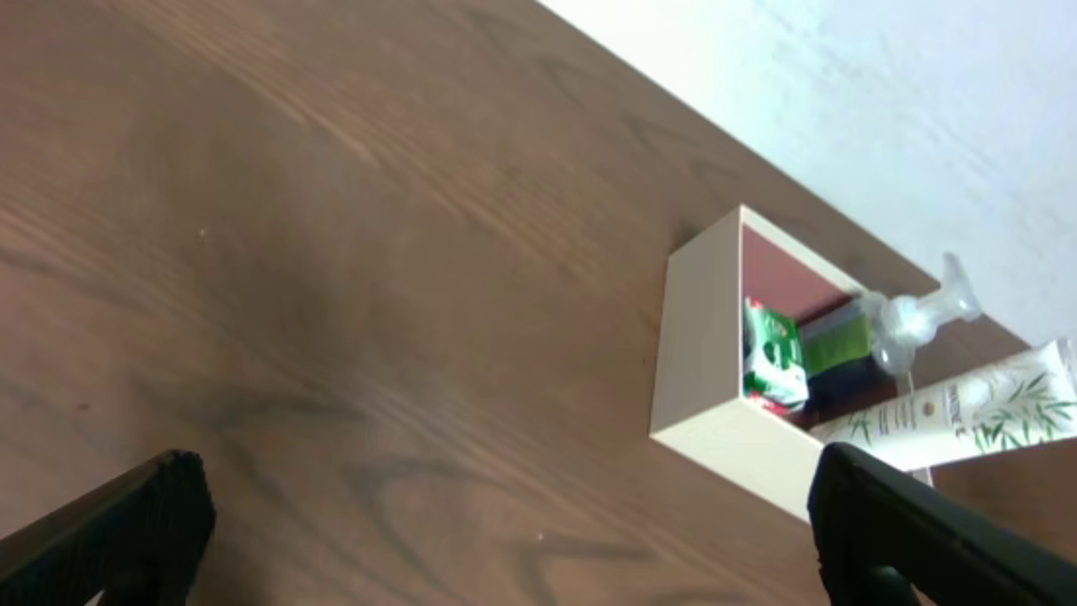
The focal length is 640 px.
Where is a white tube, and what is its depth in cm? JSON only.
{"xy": [1009, 407], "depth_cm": 40.7}
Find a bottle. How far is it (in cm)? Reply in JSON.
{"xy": [862, 341], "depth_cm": 51.8}
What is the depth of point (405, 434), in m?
0.385
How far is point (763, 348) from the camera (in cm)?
52.0
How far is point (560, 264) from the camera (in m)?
0.521
